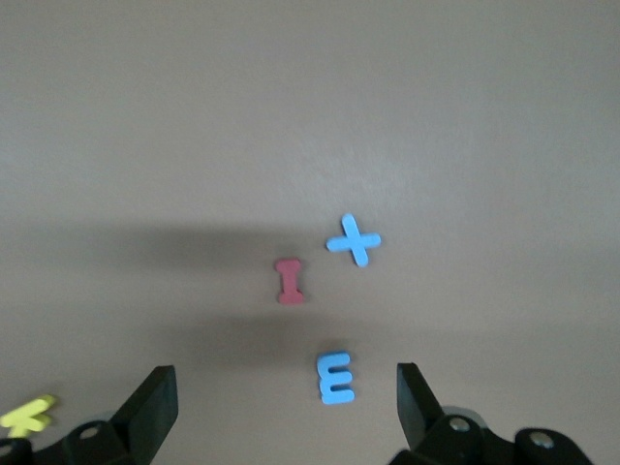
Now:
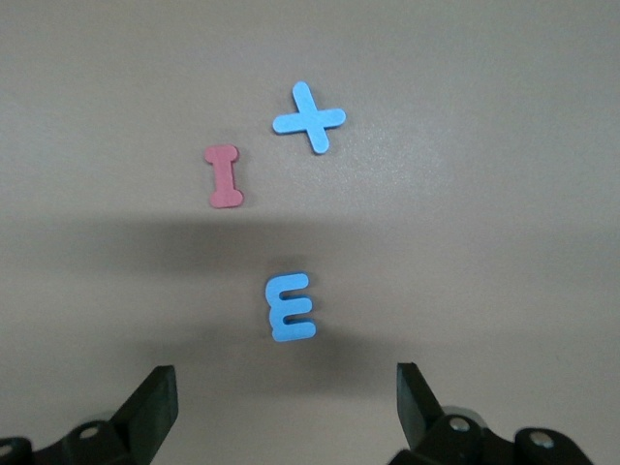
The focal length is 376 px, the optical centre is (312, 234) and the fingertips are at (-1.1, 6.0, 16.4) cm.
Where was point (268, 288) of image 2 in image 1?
[319, 364]
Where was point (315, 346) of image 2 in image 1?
[353, 408]
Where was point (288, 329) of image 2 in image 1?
[333, 395]
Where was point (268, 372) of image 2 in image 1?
[317, 426]
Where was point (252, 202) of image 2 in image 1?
[310, 300]
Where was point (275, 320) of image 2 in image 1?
[324, 388]
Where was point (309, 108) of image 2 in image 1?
[354, 233]
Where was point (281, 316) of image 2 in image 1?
[328, 385]
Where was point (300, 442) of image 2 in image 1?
out of view
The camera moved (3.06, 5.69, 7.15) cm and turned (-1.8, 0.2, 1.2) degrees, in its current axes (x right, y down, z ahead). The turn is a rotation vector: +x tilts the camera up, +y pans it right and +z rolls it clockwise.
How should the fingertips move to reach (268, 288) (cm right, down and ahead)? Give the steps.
Match in image 1: (319, 364)
Lens distortion: small
With the camera's turn undone = (319, 364) rotated by (1.8, -0.2, -1.2) degrees = (320, 351)
Shift in y = 351 - 288 = 63 px
Pixels from centre = 351 - 234 = 117 px
Depth = (focal length * move down - pixels from centre * move ahead) / shift = (376 * 5.69 - 117 * 7.15) / 63 = (2139.44 - 836.55) / 63 = 1302.89 / 63 = 20.7 cm
Right of the camera = (x - centre x) * depth / focal length = (268 - 312) * 20.7 / 376 = -2.4 cm
Down from the camera = (y - centre y) * depth / focal length = (288 - 234) * 20.7 / 376 = 3.0 cm
From the fingertips = (right, down, depth) - fingertips = (-2.4, 3.0, 20.7) - (-1.1, 6.0, 16.4) = (-1.3, -3.0, 4.3) cm
Between the fingers? no
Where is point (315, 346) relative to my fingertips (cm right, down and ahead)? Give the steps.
Match in image 1: (353, 408)
Lens distortion: small
With the camera's turn undone = (353, 408) rotated by (1.8, -0.2, -1.2) degrees = (355, 393)
Shift in y = 393 - 346 = 47 px
Pixels from centre = 393 - 234 = 159 px
Depth = (focal length * move down - pixels from centre * move ahead) / shift = (376 * 5.69 - 159 * 7.15) / 47 = (2139.44 - 1136.85) / 47 = 1002.59 / 47 = 21.3 cm
Right of the camera = (x - centre x) * depth / focal length = (315 - 312) * 21.3 / 376 = 0.2 cm
Down from the camera = (y - centre y) * depth / focal length = (346 - 234) * 21.3 / 376 = 6.3 cm
From the fingertips = (right, down, depth) - fingertips = (0.2, 6.3, 21.3) - (-1.1, 6.0, 16.4) = (1.3, 0.3, 4.9) cm
Between the fingers? no
